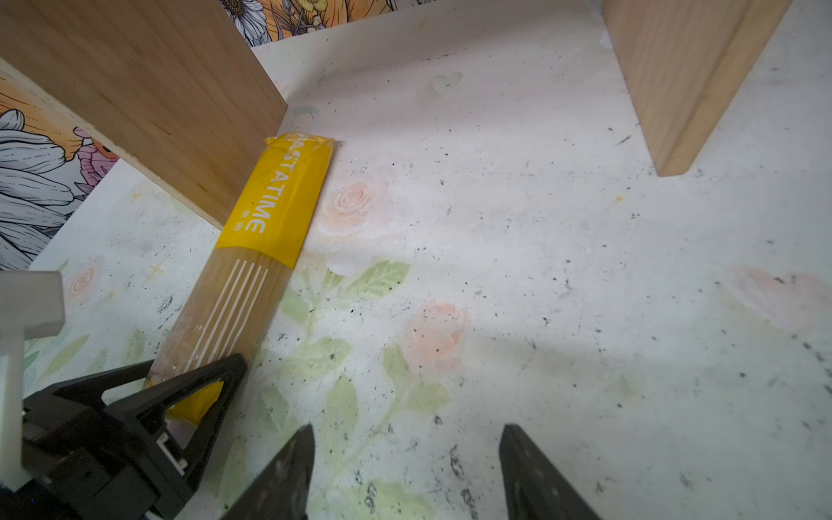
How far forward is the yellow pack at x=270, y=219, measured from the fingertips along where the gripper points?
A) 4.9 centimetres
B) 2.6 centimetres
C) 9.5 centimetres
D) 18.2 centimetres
D) 18.2 centimetres
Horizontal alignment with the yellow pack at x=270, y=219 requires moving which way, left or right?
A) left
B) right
A) left
